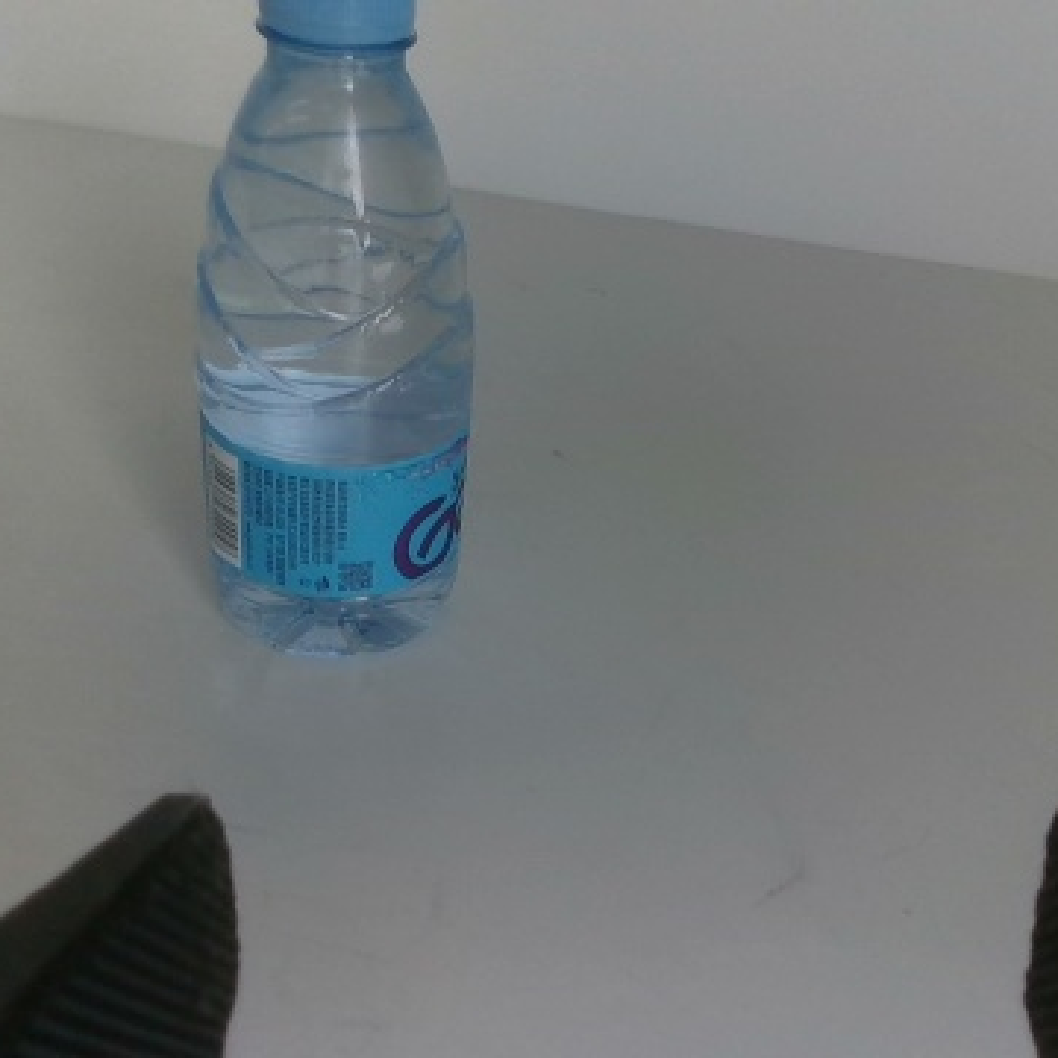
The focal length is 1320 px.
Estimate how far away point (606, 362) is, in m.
0.513
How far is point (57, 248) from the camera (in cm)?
53.1
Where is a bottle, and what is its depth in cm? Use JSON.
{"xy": [333, 354], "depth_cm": 29.7}
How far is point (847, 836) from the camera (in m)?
0.318
